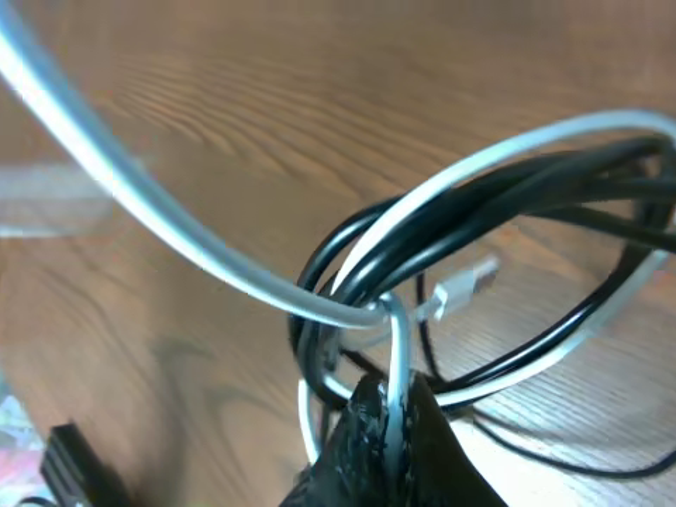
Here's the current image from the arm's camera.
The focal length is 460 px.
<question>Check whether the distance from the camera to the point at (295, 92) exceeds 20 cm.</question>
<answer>Yes</answer>
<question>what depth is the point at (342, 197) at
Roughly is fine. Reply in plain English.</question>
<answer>The estimated depth of the point at (342, 197) from the camera is 35 cm.</answer>
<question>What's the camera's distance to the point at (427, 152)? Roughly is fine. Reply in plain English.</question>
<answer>The scene depth at the point at (427, 152) is 31 cm.</answer>
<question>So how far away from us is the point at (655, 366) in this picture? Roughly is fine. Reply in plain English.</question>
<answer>The point at (655, 366) appears at a camera distance of 21 cm.</answer>
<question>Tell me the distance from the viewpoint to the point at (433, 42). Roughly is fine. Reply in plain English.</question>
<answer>The point at (433, 42) lies at roughly 32 cm from the camera.</answer>
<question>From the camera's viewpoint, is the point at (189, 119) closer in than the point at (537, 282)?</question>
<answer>No</answer>
